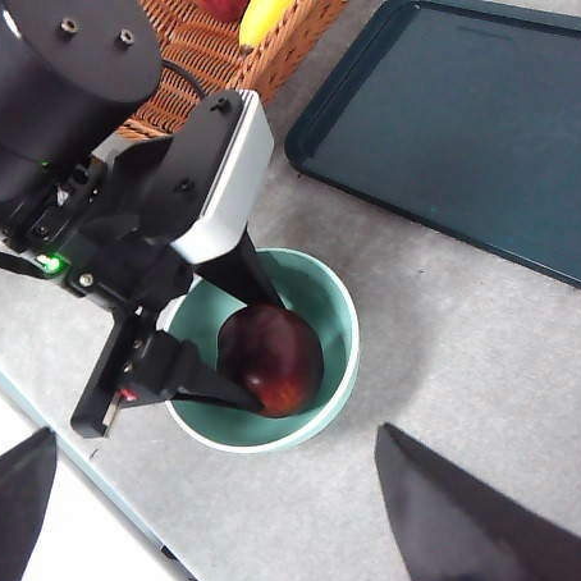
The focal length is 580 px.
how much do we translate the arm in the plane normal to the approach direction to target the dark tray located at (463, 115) Correction is 6.2in to the right and 2.0in up.
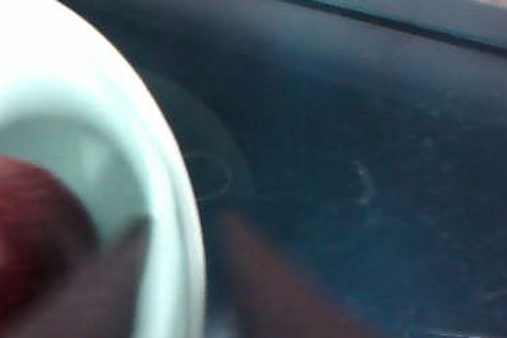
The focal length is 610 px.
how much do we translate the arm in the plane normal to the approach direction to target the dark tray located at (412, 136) Correction is 2.1in to the right and 0.2in up.
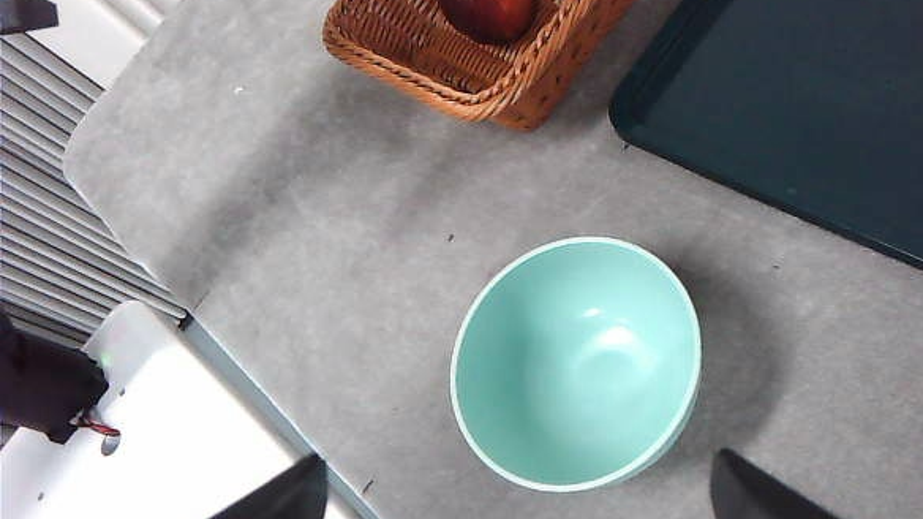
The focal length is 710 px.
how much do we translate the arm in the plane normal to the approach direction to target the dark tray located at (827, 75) Correction is 6.3in to the right and 1.9in up.
